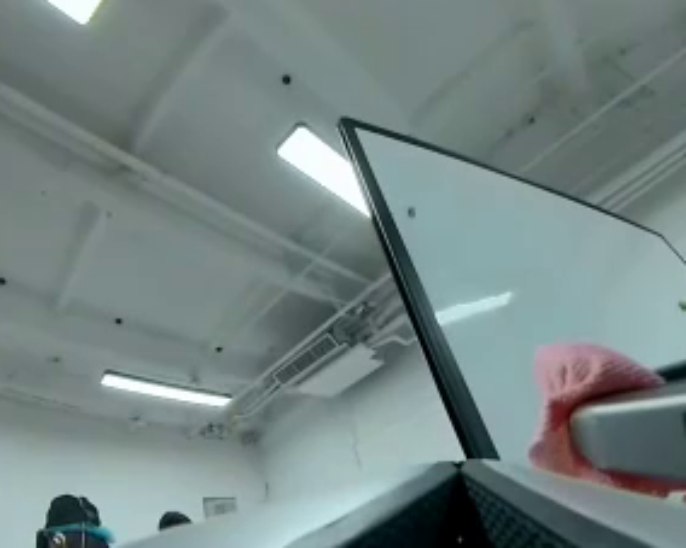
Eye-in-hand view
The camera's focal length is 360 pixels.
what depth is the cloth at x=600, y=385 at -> 0.113 m
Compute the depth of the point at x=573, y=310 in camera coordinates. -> 0.402 m
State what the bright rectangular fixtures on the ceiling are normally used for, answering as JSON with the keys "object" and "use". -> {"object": "ceiling light", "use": "lighting up the room"}
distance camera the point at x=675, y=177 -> 2.274 m
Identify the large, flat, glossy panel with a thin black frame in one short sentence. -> It is a whiteboard.
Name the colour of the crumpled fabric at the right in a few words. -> Salmon pink
